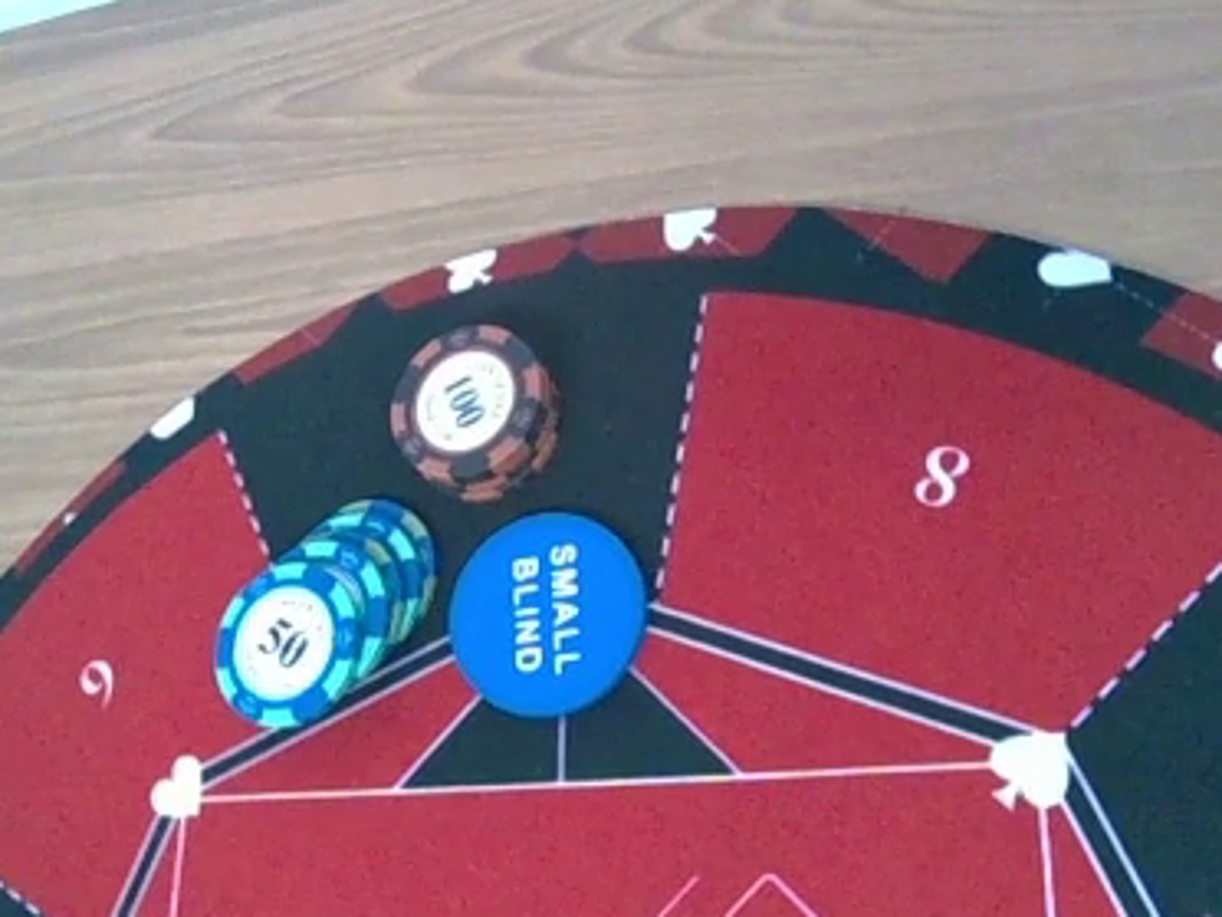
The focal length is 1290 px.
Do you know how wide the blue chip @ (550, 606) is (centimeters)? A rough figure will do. 5
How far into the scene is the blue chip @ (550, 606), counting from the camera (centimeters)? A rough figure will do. 30
